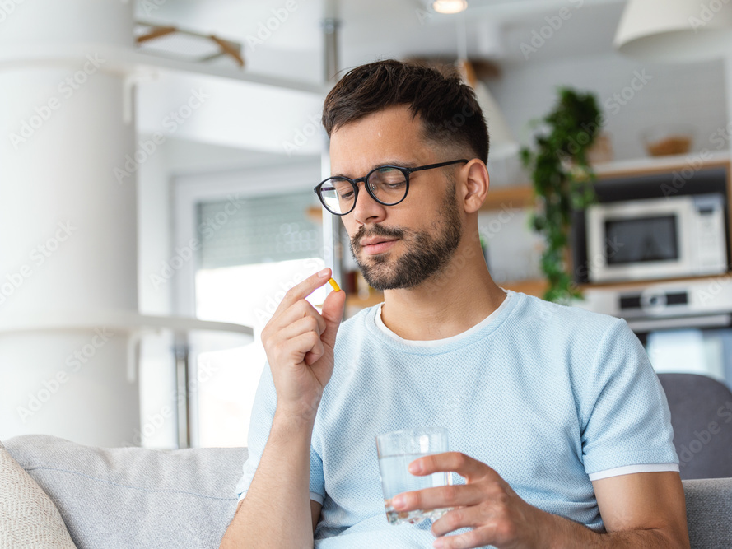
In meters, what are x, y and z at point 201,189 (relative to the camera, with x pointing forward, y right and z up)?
(6.15, -1.13, 0.58)

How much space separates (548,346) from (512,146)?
273 cm

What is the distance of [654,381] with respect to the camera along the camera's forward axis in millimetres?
1442

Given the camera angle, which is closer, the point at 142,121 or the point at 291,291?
the point at 291,291

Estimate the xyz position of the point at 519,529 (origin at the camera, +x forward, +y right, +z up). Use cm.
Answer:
(115, 20, -33)

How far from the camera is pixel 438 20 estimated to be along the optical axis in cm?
479

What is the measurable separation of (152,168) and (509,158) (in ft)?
7.84

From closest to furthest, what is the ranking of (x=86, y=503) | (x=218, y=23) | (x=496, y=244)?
(x=86, y=503) < (x=218, y=23) < (x=496, y=244)

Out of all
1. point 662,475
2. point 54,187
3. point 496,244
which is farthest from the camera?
point 496,244

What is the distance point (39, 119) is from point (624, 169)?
3.18m

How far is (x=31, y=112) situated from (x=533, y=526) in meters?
1.94

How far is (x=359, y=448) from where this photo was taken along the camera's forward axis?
4.98ft

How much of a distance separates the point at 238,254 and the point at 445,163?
4.55 m

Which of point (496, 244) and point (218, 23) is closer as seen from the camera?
point (218, 23)

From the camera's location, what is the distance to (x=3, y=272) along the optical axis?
249 cm

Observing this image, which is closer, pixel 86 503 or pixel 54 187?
pixel 86 503

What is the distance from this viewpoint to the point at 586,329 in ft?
4.89

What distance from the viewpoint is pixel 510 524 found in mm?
1135

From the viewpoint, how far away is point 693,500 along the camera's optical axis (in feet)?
4.96

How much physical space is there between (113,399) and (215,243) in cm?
358

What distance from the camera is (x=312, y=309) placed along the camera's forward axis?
1.39m

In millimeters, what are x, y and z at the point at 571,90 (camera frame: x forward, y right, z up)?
(4732, 1084, 971)

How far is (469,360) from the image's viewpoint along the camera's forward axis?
59.5 inches
